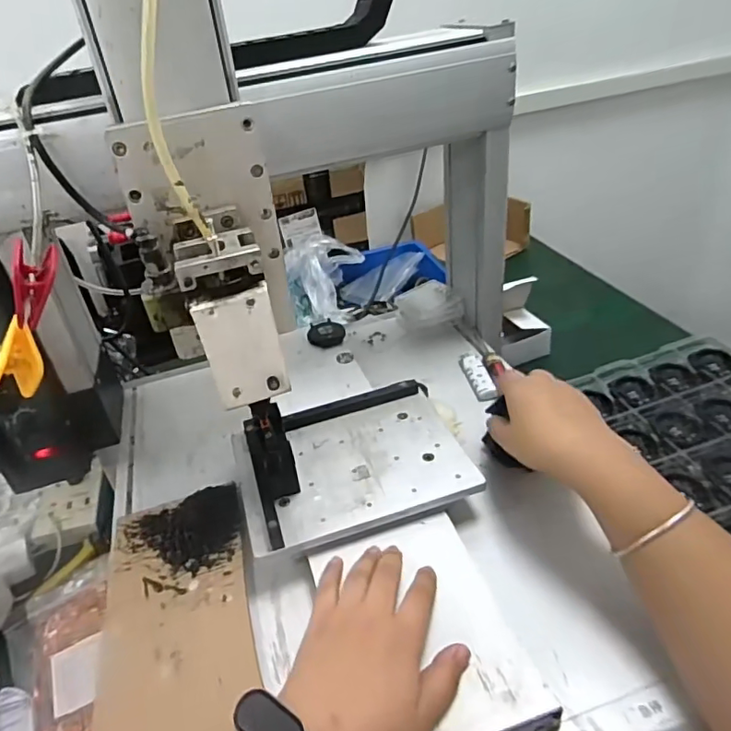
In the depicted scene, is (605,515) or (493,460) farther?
(493,460)

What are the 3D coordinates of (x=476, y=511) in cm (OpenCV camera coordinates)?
(9.5, 12.6, 49.6)

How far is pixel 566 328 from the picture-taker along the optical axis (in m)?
0.972

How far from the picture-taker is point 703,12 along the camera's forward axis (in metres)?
1.388

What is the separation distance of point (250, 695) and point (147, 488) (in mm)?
300

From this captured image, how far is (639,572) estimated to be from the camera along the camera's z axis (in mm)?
384

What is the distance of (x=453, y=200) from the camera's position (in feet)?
2.177

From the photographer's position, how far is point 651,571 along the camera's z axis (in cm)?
37.7

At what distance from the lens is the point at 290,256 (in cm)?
99.6

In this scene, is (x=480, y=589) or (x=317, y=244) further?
(x=317, y=244)

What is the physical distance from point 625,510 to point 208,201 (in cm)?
37.2

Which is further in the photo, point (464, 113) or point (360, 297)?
point (360, 297)

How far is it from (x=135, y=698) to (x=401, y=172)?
111.3cm

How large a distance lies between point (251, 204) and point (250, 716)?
339mm

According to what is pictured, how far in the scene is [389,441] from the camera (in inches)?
20.32

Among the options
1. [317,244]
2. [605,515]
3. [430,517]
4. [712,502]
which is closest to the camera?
[605,515]

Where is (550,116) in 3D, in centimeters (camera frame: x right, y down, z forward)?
(68.0, -93.2, 201.2)

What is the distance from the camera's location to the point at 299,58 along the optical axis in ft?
1.635

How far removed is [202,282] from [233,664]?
275 millimetres

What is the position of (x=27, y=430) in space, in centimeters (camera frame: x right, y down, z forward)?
(-35.2, 6.6, 54.1)

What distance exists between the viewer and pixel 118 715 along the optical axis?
1.225 feet

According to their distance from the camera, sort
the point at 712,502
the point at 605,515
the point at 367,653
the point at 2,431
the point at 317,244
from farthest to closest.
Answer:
1. the point at 317,244
2. the point at 712,502
3. the point at 2,431
4. the point at 605,515
5. the point at 367,653

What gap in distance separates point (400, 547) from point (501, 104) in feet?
1.409
